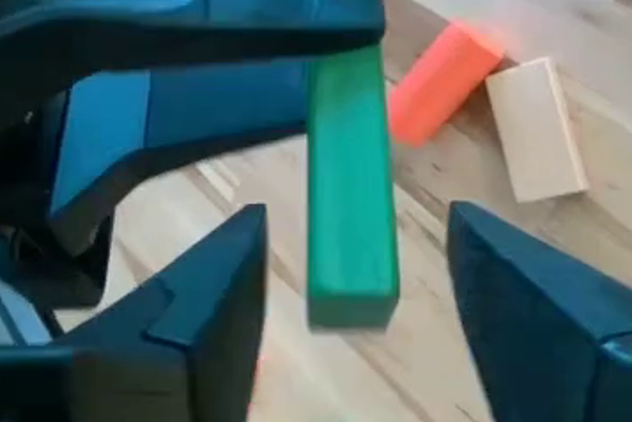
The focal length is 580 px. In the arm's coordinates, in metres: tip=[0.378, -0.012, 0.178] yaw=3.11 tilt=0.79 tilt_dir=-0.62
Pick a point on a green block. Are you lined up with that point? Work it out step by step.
Green block: at (353, 229)
Where the gripper would land, going straight down: (363, 225)
Offset right in the picture ~ 0.007 m
Offset up in the picture ~ 0.001 m
Picture right, in the arm's axes = (cos(yaw), sin(yaw)) = (cos(3.11), sin(3.11)) = (-1.000, 0.032)
Picture up, in the arm's axes = (-sin(yaw), cos(yaw)) = (-0.032, -1.000)
Move = offset right * picture right + offset up * picture up = 0.007 * (-1.000, 0.032) + 0.001 * (-0.032, -1.000) = (-0.007, -0.001) m
New position = tip + move = (0.378, -0.012) + (-0.007, -0.001) = (0.371, -0.013) m
Distance to move = sqrt((-0.007)**2 + (-0.001)**2) = 0.007 m
Lined up (within 0.02 m)? 0.007 < 0.02, so yes
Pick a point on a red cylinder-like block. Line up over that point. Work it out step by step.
Red cylinder-like block: at (462, 55)
Where the gripper would land, going straight down: (363, 225)
Offset right in the picture ~ -0.056 m (measured in the arm's xy plane; from this camera angle, the point appears right of the landing spot)
Offset up in the picture ~ 0.060 m
Picture right, in the arm's axes = (cos(yaw), sin(yaw)) = (cos(3.11), sin(3.11)) = (-1.000, 0.032)
Picture up, in the arm's axes = (-sin(yaw), cos(yaw)) = (-0.032, -1.000)
Move = offset right * picture right + offset up * picture up = -0.056 * (-1.000, 0.032) + 0.060 * (-0.032, -1.000) = (0.054, -0.062) m
New position = tip + move = (0.378, -0.012) + (0.054, -0.062) = (0.432, -0.074) m
Distance to move = sqrt(0.054**2 + (-0.062)**2) = 0.082 m
Lined up before the move (within 0.02 m)? 0.082 >= 0.02, so no
